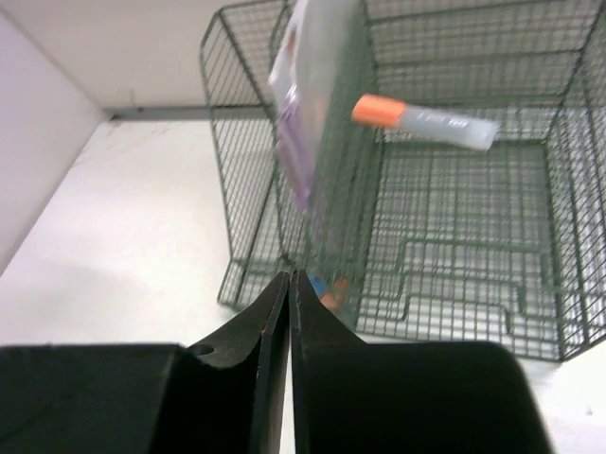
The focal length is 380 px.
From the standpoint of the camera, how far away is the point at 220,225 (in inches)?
23.85

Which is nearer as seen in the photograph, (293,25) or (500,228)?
(293,25)

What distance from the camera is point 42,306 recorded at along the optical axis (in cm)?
63.0

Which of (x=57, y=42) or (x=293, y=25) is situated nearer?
(x=293, y=25)

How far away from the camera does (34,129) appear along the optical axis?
2.409 feet

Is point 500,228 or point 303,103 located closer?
point 303,103

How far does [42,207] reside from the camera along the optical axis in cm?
76.5

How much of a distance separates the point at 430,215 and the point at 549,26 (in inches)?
10.03

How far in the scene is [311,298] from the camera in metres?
0.110

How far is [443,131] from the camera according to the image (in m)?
0.287

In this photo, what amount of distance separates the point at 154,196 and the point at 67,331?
10.36 inches

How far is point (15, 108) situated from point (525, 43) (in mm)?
852

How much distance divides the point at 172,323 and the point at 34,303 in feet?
0.956

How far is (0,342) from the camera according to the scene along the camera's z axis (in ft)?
2.017

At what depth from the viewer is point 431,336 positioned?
17.33 inches

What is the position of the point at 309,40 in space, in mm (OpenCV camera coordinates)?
(3, -128, 252)

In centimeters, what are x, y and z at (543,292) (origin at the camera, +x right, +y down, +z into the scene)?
(27.9, 7.3, 43.1)

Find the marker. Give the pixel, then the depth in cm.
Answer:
[426, 121], 29.3 cm
